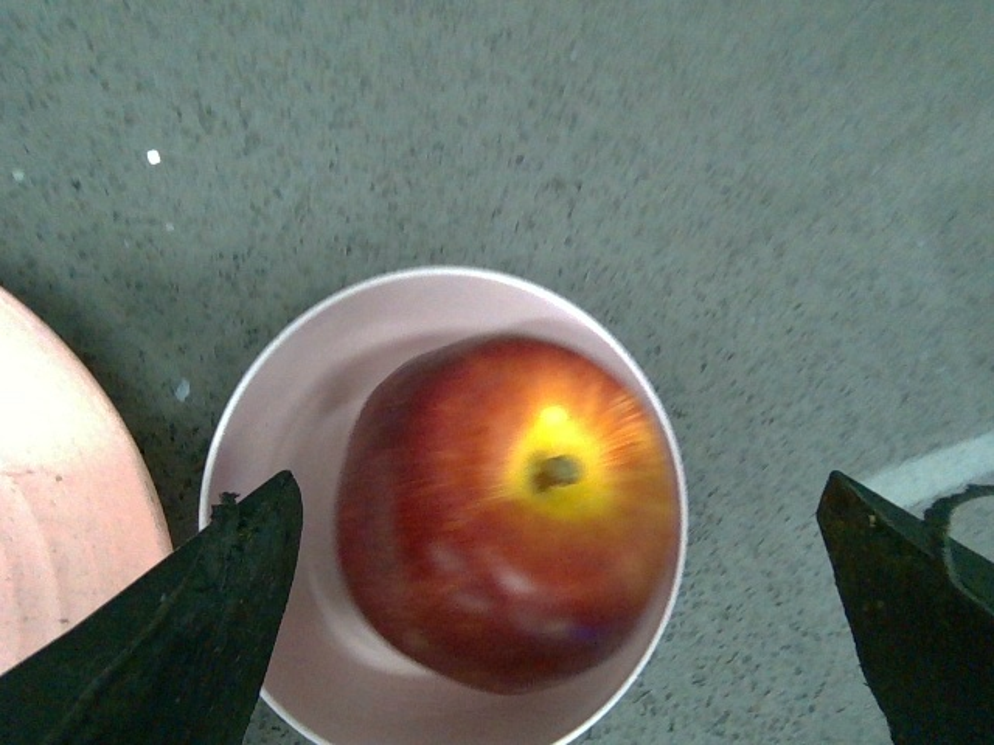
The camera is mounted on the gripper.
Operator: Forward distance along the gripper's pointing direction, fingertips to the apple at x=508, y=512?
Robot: around 0.9 cm
